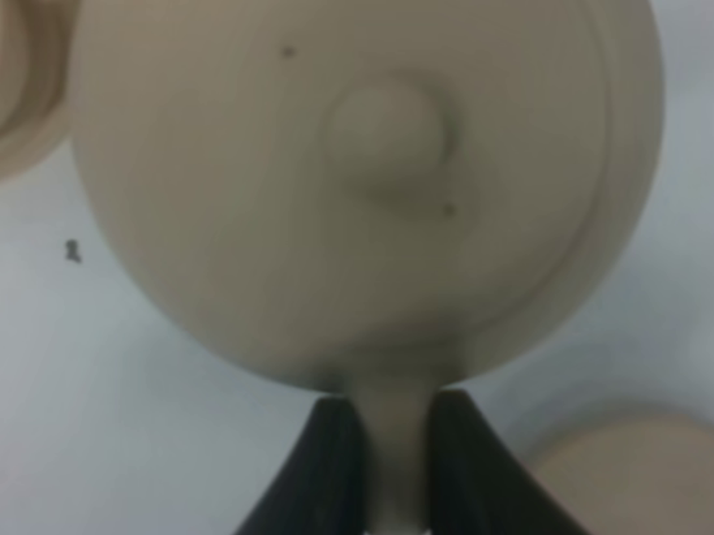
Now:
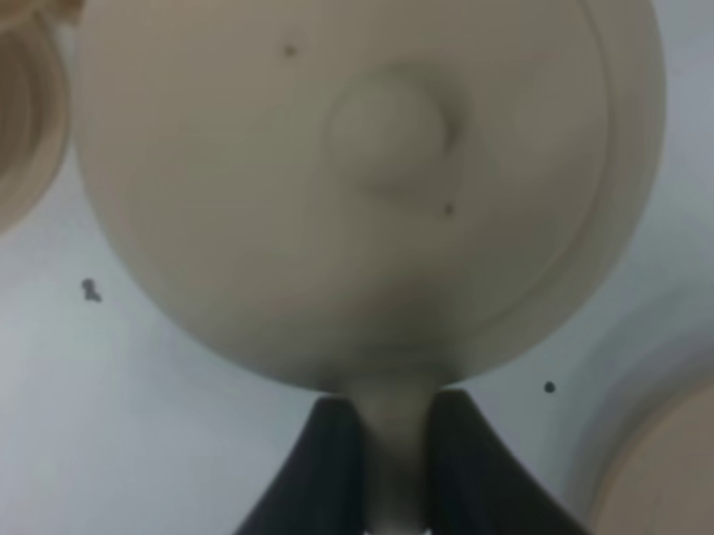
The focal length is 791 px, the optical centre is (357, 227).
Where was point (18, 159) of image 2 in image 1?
[35, 117]
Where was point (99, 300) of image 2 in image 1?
[80, 261]
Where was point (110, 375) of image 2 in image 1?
[73, 332]
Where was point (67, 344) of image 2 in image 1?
[39, 295]
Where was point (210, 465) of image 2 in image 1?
[149, 431]
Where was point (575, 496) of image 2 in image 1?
hidden
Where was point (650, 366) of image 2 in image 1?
[550, 409]
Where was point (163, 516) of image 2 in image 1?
[95, 471]
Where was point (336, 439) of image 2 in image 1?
on the gripper
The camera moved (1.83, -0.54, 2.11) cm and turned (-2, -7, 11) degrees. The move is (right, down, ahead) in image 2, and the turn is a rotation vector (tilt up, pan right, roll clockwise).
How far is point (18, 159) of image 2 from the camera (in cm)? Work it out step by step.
In image 1: (35, 117)
Lens distortion: small
Corrected for the turn = (35, 117) rotated by (2, 7, -11) degrees = (124, 146)
Shift in x = 124 - 18 = 106 px
Pixels from centre = 124 - 357 = -233 px
Depth = (focal length × move right - pixels from centre × move ahead) / shift = (791 × 1.83 - (-233) × 2.11) / 106 = (1447.53 - (-491.63)) / 106 = 1939.16 / 106 = 18.3 cm
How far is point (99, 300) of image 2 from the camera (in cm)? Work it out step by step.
In image 1: (80, 261)
Lens distortion: small
Corrected for the turn = (80, 261) rotated by (2, 7, -11) degrees = (193, 274)
Shift in x = 193 - 99 = 94 px
Pixels from centre = 193 - 357 = -164 px
Depth = (focal length × move right - pixels from centre × move ahead) / shift = (791 × 1.83 - (-164) × 2.11) / 94 = (1447.53 - (-346.04)) / 94 = 1793.57 / 94 = 19.1 cm
